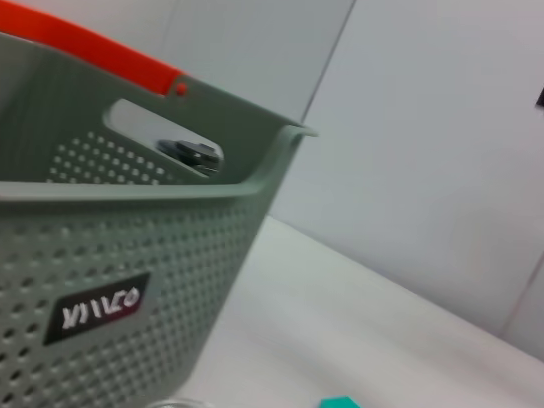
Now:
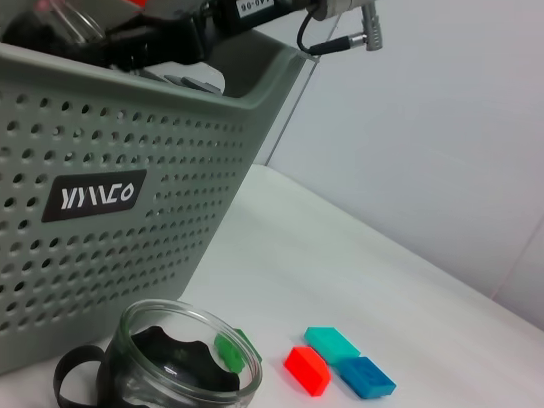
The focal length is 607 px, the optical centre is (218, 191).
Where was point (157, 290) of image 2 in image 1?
[165, 382]
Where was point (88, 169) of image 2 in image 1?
[90, 284]
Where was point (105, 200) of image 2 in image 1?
[108, 310]
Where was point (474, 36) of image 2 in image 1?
[465, 77]
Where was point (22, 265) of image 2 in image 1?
[24, 391]
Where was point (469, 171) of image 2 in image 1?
[469, 211]
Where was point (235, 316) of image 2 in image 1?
[245, 394]
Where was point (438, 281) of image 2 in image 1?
[447, 327]
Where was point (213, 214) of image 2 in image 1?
[219, 296]
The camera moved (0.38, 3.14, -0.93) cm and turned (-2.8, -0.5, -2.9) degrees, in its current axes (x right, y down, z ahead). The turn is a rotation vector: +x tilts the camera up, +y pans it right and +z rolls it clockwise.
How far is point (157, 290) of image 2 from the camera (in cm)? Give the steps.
Same point in image 1: (165, 382)
Lens distortion: small
With the camera's turn undone = (165, 382) rotated by (2.8, 0.5, 2.9) degrees = (162, 347)
Disparity in y = 347 - 290 = 57 px
Pixels from centre = 347 - 191 = 156 px
Depth = (focal length × move down - pixels from centre × move ahead) / disparity = (607 × 3.14 - 156 × (-0.93)) / 57 = (1905.98 - (-145.08)) / 57 = 2051.06 / 57 = 36.0 cm
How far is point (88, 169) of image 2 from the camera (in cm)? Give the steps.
Same point in image 1: (90, 284)
Lens distortion: small
With the camera's turn undone = (90, 284) rotated by (2.8, 0.5, 2.9) degrees = (93, 247)
Disparity in y = 247 - 169 = 78 px
Pixels from centre = 247 - 191 = 56 px
Depth = (focal length × move down - pixels from centre × move ahead) / disparity = (607 × 3.14 - 56 × (-0.93)) / 78 = (1905.98 - (-52.08)) / 78 = 1958.06 / 78 = 25.1 cm
